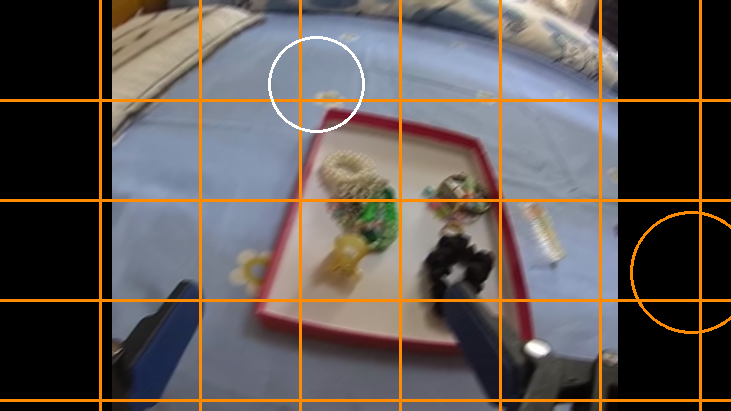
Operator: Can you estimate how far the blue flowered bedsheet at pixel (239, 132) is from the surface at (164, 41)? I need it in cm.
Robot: roughly 31.7 centimeters
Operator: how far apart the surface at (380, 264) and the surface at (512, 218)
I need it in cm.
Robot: My estimate is 18.5 centimeters.
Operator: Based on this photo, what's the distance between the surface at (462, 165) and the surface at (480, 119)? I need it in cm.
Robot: That's roughly 15.4 centimeters.
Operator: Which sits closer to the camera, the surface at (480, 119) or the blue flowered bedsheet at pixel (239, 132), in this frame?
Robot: The blue flowered bedsheet at pixel (239, 132) sits closer.
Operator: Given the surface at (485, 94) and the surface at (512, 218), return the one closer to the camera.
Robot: The surface at (512, 218), by the look of it.
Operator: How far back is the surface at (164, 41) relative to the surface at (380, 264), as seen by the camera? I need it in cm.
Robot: 16.2 centimeters, approximately.
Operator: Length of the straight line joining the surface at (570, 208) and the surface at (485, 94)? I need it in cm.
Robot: Best guess: 29.9 centimeters.
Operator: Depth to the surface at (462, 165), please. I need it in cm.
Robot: Around 39.0 centimeters.
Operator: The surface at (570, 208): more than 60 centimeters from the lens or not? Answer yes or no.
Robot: No.
